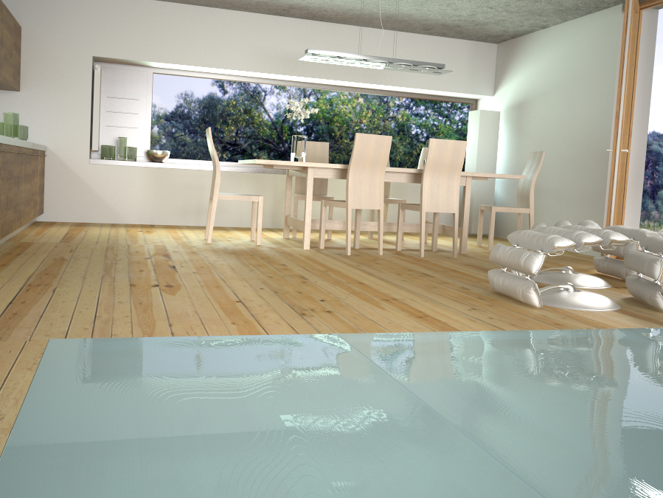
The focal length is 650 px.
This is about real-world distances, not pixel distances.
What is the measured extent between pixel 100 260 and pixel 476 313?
2.54m

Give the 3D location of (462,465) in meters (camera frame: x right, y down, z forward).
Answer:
(0.30, 0.50, 1.54)

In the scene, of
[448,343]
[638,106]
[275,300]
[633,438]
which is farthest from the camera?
[638,106]

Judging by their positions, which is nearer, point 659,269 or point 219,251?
point 659,269

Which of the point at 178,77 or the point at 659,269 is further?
the point at 178,77

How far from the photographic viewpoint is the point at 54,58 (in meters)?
6.74

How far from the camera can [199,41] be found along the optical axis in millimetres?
7163

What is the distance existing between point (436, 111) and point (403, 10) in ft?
6.48

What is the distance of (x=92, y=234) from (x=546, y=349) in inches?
175

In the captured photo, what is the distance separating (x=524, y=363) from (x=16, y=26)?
6024 mm

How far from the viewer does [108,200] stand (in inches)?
279

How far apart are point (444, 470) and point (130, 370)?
1.07m

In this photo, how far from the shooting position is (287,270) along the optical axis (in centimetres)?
442

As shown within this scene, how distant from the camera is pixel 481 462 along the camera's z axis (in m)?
1.57

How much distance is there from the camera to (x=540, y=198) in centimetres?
742

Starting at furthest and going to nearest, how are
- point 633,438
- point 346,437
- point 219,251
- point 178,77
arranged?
1. point 178,77
2. point 219,251
3. point 633,438
4. point 346,437

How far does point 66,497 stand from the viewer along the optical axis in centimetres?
128

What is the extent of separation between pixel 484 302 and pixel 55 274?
245 cm

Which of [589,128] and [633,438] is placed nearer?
[633,438]

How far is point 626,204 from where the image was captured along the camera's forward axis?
21.4 feet

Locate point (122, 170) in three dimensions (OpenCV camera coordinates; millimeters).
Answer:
(-2293, -855, 7085)

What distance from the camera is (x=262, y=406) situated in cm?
184

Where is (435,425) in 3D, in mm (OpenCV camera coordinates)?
(278, 472, 1780)
